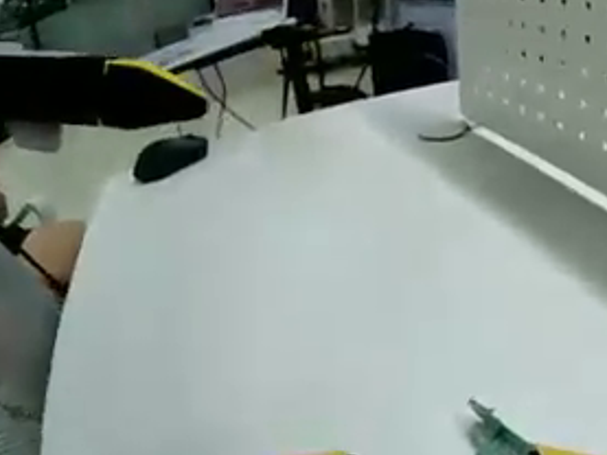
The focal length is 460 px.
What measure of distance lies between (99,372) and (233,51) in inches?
22.24

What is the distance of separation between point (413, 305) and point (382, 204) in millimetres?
125

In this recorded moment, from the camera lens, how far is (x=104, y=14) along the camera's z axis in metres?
5.29

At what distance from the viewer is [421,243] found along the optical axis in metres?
0.31

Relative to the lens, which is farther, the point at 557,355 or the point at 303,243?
the point at 303,243

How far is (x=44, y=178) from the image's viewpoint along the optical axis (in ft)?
11.35

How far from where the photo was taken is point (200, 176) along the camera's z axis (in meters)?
0.51

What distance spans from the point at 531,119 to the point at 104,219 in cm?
43.9

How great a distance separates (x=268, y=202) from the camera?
415 millimetres

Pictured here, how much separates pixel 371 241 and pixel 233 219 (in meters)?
0.14

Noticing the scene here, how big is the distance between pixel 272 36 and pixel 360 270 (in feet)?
1.83

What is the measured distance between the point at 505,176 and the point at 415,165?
8.6cm

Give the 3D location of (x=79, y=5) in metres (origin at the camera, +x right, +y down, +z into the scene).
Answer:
(-3.204, -2.847, 5.180)

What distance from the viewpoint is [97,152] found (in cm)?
371.1

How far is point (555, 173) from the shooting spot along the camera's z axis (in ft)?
1.15

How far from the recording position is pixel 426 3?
2.49 m

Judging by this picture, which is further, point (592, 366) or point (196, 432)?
point (196, 432)

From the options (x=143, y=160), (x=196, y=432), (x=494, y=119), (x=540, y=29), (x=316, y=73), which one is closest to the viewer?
(x=196, y=432)

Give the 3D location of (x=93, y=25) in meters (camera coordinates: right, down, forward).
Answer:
(-2.988, -2.596, 5.328)

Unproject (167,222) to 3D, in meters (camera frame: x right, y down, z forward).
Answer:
(-0.131, -0.006, 0.428)

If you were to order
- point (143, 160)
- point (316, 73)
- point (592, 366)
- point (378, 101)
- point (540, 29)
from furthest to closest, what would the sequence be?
point (316, 73), point (378, 101), point (143, 160), point (540, 29), point (592, 366)

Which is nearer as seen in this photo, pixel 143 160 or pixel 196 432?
pixel 196 432

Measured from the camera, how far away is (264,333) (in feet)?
0.88
